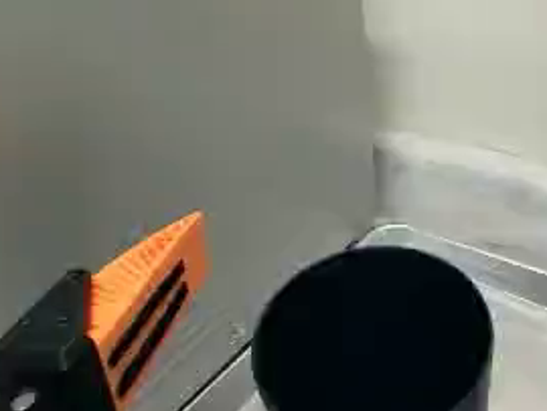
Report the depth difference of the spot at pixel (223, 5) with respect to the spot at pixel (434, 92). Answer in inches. -6.0 in
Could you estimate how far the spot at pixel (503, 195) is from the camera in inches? 15.5 in
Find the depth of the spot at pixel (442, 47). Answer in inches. 15.4 in
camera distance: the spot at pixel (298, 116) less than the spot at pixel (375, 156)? yes
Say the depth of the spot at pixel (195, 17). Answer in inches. 10.1 in
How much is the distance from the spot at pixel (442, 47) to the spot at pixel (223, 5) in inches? 8.5 in
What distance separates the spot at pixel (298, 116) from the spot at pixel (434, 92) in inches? 6.2 in
